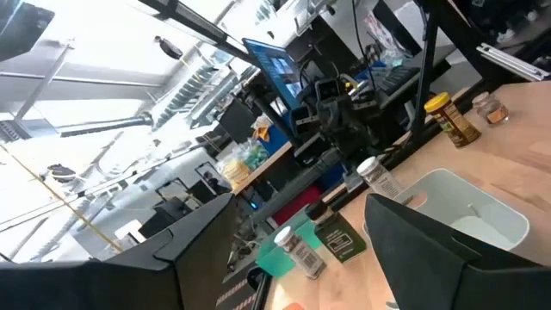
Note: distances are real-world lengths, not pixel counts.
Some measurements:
Estimate the distance that separates point column 419, row 134 and point column 250, row 127.

228.1 cm

Guess how far point column 19, row 273 is from the lens.

3.6 cm

So how far away from us is point column 378, row 286 in this picture?

40.6 cm

